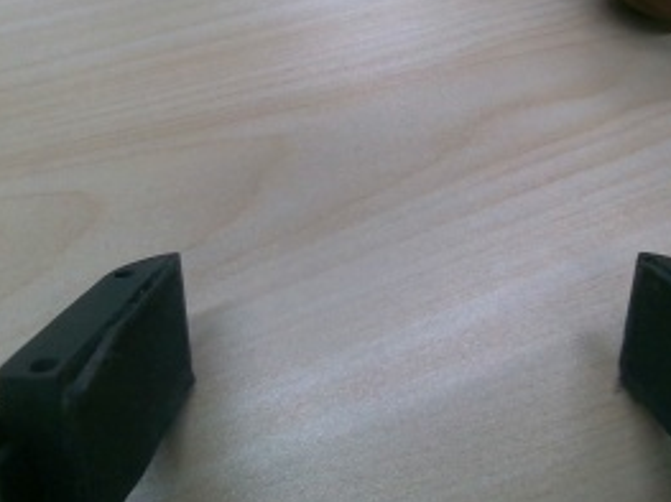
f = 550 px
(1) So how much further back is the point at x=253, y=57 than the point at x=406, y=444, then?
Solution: 4.6 cm
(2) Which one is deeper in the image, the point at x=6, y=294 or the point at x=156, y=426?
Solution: the point at x=6, y=294
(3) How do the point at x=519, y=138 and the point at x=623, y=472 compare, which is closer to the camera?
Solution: the point at x=623, y=472
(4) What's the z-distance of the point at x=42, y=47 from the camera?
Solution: 14.2 cm
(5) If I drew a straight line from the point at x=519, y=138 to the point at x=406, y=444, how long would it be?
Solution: 7.3 cm
